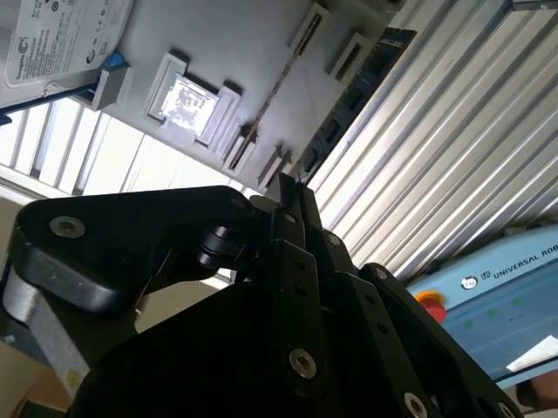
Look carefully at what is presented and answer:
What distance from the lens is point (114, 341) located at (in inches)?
2.53

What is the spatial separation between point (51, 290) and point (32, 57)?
0.527 feet

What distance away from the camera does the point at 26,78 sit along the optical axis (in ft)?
0.573

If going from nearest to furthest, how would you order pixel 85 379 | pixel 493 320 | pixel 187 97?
pixel 85 379
pixel 187 97
pixel 493 320

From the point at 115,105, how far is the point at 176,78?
6.1 centimetres

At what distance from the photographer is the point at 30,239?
6.4cm

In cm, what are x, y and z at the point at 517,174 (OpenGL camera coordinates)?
(23.3, 3.3, -33.2)

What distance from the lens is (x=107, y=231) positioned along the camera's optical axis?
75 mm

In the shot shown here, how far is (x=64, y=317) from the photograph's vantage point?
0.208 ft

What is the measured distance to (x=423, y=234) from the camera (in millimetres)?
363

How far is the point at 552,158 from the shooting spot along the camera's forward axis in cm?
32.6

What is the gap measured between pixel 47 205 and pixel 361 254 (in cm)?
33.5

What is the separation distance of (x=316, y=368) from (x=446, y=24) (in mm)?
296

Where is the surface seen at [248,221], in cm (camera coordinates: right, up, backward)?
(-1.0, -0.4, -11.1)

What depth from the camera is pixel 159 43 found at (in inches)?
10.28

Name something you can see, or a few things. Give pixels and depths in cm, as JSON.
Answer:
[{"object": "blue pendant", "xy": [506, 306], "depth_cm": 37.3}]

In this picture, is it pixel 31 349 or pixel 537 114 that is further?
pixel 537 114

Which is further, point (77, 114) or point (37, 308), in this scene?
point (77, 114)
